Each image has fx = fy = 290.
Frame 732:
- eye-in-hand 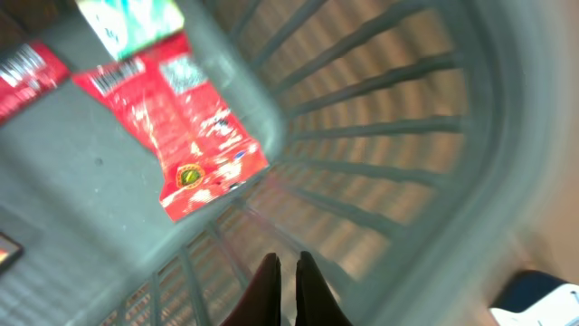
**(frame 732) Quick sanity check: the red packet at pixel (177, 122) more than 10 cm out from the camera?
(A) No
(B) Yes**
(B)

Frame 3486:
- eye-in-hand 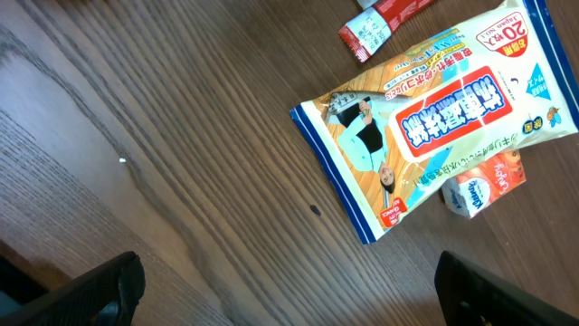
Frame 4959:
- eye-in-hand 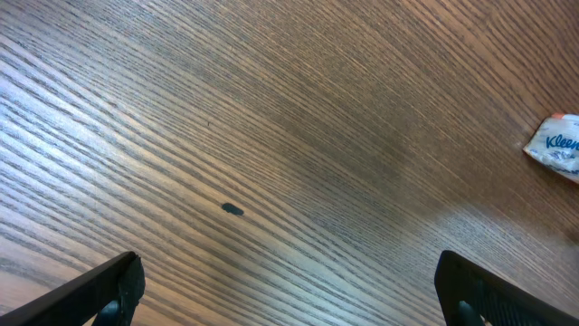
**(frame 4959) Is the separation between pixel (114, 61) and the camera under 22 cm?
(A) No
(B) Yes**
(B)

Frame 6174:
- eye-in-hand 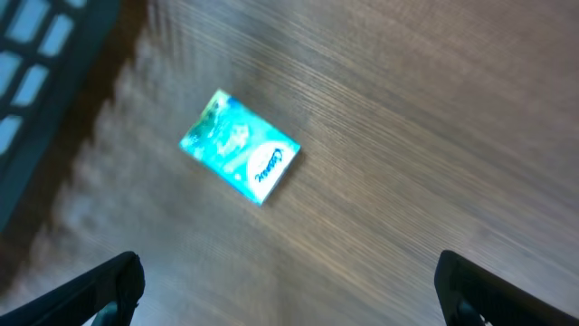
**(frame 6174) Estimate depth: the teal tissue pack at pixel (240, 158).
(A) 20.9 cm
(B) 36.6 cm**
(A)

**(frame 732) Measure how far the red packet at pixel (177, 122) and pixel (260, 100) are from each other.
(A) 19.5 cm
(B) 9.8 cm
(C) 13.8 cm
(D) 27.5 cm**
(B)

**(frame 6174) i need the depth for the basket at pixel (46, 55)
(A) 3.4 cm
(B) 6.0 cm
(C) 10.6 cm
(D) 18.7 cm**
(D)

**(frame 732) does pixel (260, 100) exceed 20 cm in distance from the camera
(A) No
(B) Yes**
(B)

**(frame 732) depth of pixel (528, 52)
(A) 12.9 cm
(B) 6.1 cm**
(A)

